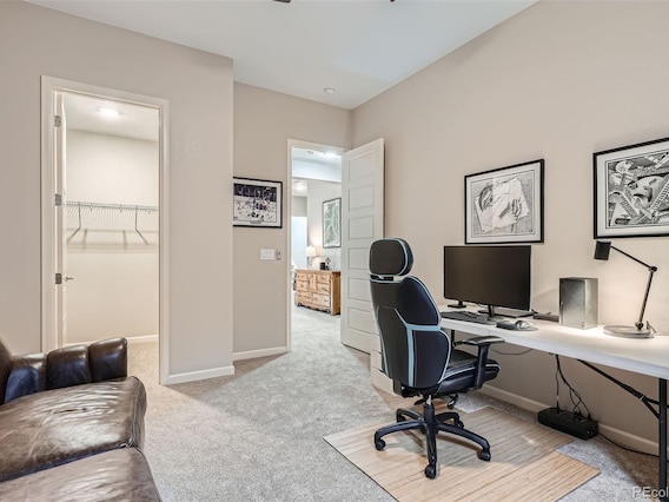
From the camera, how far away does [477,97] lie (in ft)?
10.2

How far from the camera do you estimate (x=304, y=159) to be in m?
6.66

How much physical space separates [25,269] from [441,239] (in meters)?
3.39

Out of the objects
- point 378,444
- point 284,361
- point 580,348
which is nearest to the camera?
point 580,348

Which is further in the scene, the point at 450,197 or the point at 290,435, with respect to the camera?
the point at 450,197

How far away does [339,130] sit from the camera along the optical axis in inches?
184

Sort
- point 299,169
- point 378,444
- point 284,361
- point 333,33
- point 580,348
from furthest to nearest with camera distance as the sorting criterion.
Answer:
point 299,169 → point 284,361 → point 333,33 → point 378,444 → point 580,348

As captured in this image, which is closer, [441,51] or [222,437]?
[222,437]

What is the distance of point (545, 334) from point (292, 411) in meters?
1.77

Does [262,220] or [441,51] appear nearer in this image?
[441,51]

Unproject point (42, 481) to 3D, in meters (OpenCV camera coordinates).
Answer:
(-0.91, 0.72, 1.14)

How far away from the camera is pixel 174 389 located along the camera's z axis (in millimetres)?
3096

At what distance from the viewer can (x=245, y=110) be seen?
4.03 metres

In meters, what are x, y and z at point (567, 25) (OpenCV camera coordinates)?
(1.58, -1.53, 2.50)

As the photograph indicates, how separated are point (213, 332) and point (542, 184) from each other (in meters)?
3.01

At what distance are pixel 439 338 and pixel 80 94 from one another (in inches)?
128

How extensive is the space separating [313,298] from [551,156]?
5.43 metres

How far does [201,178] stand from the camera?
11.0 ft

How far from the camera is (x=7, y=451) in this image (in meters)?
1.28

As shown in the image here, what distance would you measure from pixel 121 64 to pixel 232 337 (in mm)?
2607

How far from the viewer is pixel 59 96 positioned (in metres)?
2.88

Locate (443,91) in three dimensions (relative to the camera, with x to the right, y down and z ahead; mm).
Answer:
(1018, -1493, 3432)

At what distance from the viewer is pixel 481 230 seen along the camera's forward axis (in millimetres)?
3099
